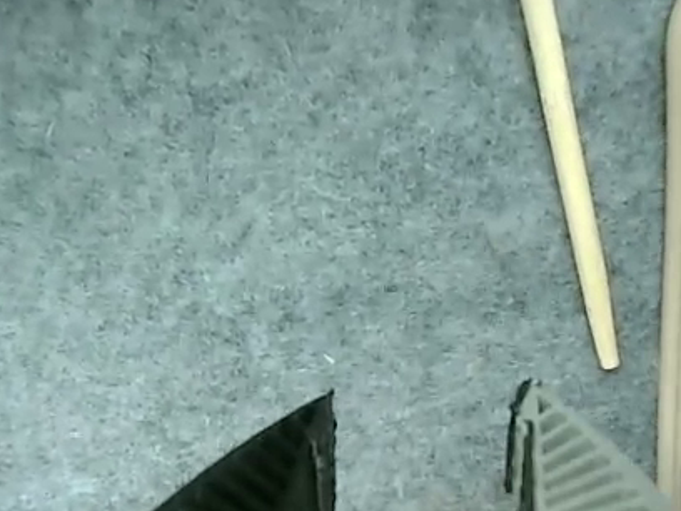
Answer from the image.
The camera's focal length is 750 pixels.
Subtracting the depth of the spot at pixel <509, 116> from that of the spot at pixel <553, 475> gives -1.8 in.
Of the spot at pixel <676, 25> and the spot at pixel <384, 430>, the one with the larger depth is the spot at pixel <384, 430>.
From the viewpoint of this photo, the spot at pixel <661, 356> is 6.3 in away.
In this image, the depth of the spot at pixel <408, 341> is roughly 6.4 in.
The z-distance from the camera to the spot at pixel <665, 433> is 6.4 in.
